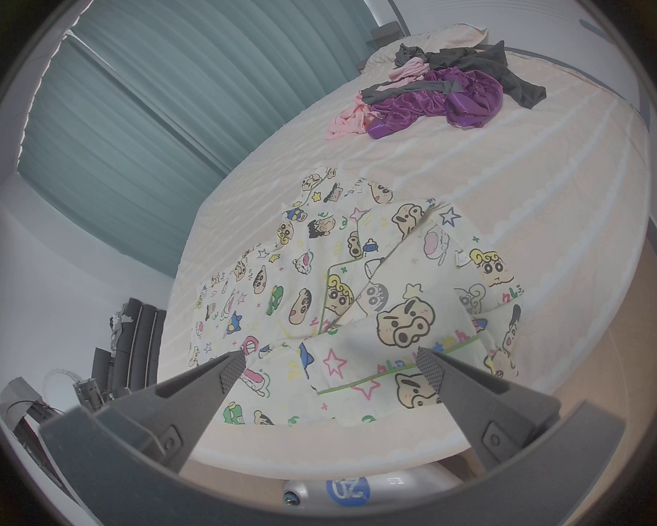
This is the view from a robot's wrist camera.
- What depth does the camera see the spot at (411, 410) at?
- Approximately 13.0 centimetres.
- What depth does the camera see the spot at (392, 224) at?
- Approximately 21.8 centimetres.
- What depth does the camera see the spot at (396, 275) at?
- Approximately 20.3 centimetres.
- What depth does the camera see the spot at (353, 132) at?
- Approximately 42.4 centimetres.
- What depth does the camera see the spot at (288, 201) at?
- Approximately 42.2 centimetres.
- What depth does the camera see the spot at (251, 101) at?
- Approximately 101.5 centimetres.
